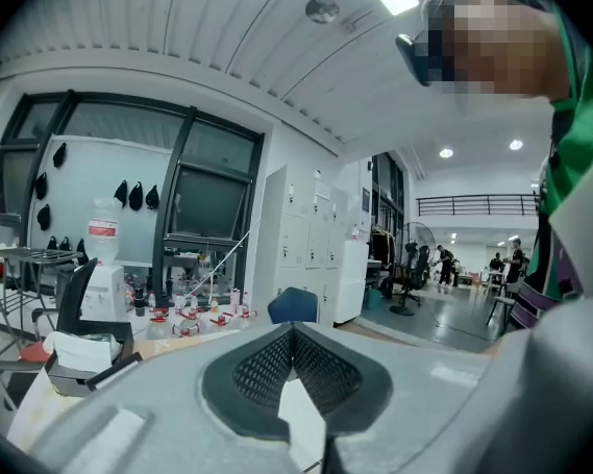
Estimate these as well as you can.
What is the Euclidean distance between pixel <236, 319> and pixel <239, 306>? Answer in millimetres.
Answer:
368 millimetres
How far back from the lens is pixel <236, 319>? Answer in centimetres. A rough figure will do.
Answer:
122 centimetres
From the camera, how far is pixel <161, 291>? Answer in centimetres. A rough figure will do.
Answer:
126 centimetres
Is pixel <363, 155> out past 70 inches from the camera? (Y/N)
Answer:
Y
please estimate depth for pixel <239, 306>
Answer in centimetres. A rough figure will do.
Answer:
157 centimetres
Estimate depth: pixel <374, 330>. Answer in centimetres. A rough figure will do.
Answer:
175 centimetres
